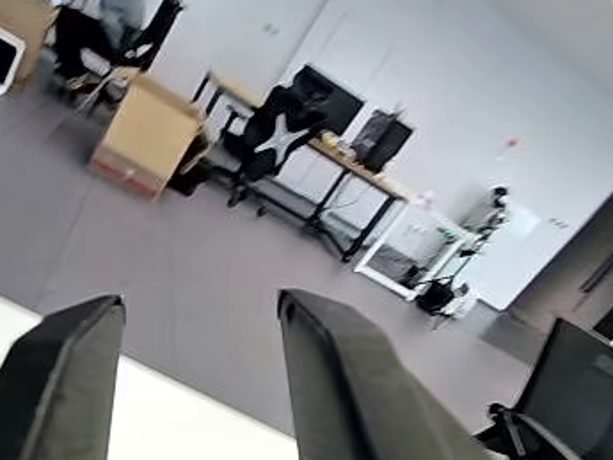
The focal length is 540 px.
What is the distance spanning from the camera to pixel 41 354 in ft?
0.222

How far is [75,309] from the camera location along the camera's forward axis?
8.3cm

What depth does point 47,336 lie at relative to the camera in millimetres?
72

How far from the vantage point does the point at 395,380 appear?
71 millimetres
